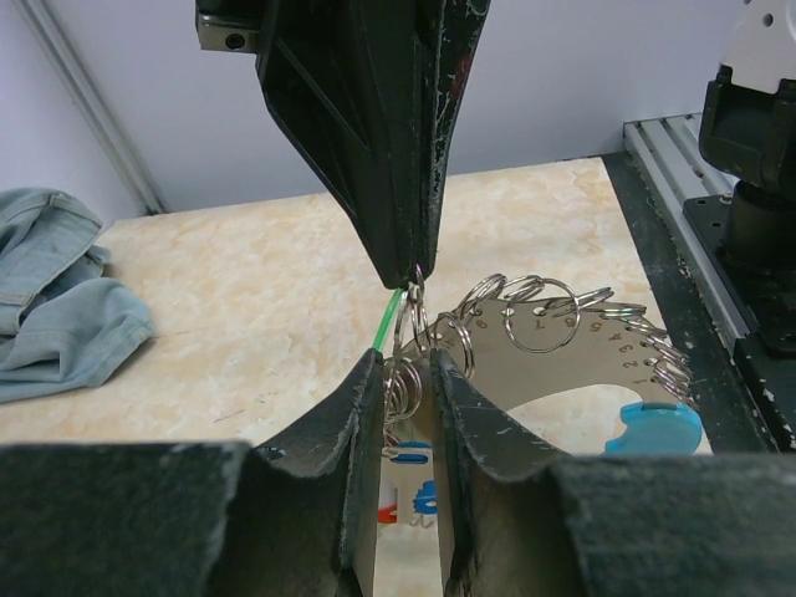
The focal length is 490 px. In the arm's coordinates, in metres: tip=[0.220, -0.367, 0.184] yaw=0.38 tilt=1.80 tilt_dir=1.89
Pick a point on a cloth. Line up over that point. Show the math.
Cloth: at (72, 323)
Spot straight below the gripper: (416, 386)
Error right in the picture: about -0.350 m
Error up in the picture: about 0.237 m
Picture right, in the arm's axes = (cos(yaw), sin(yaw)) = (cos(0.38), sin(0.38)) = (0.929, 0.371)
Picture up, in the arm's axes = (-sin(yaw), cos(yaw)) = (-0.371, 0.929)
Move = error right * picture right + error up * picture up = -0.350 * (0.929, 0.371) + 0.237 * (-0.371, 0.929) = (-0.413, 0.090) m
Target = tip + move = (0.220, -0.367) + (-0.413, 0.090) = (-0.193, -0.277) m
Length of the move = sqrt((-0.413)^2 + 0.090^2) = 0.423 m
Already lined up (within 0.02 m)? 0.423 >= 0.02, so no
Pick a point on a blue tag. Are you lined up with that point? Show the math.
Blue tag: at (664, 429)
Spot straight below the gripper: (416, 386)
Error right in the picture: about 0.079 m
Error up in the picture: about 0.000 m
Picture right, in the arm's axes = (cos(yaw), sin(yaw)) = (cos(0.38), sin(0.38)) = (0.929, 0.371)
Picture up, in the arm's axes = (-sin(yaw), cos(yaw)) = (-0.371, 0.929)
Move = error right * picture right + error up * picture up = 0.079 * (0.929, 0.371) + 0.000 * (-0.371, 0.929) = (0.073, 0.029) m
Target = tip + move = (0.220, -0.367) + (0.073, 0.029) = (0.293, -0.338) m
Length of the move = sqrt(0.073^2 + 0.029^2) = 0.079 m
Lined up (within 0.02 m)? 0.079 >= 0.02, so no
